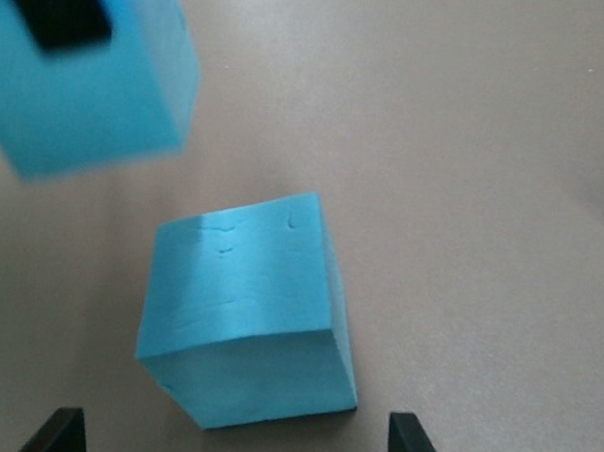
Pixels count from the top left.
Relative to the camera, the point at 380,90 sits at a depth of 317 mm.
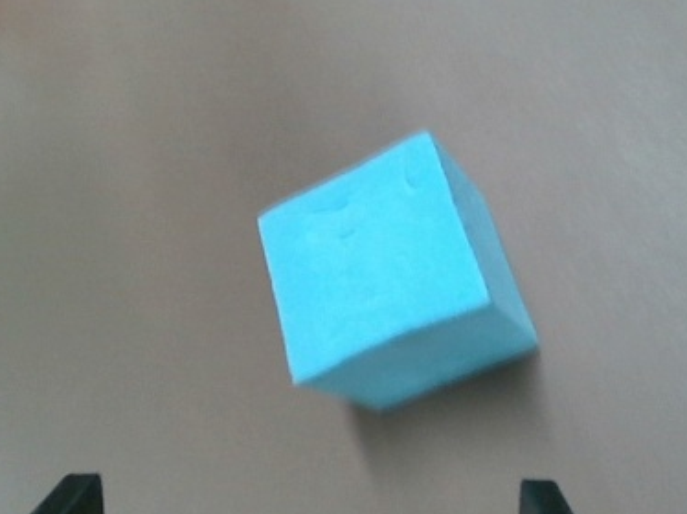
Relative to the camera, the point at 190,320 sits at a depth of 304 mm.
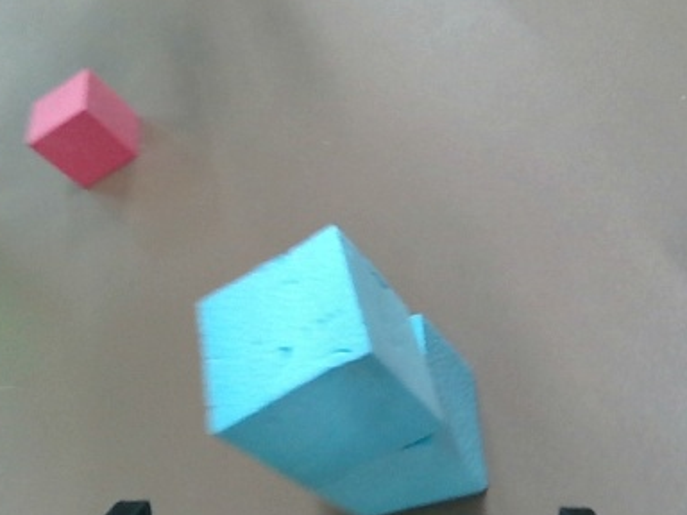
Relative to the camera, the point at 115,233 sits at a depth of 548 mm.
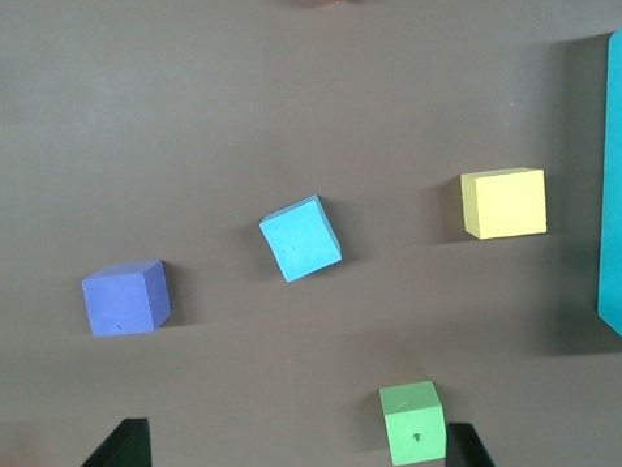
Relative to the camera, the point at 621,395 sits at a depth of 546 mm.
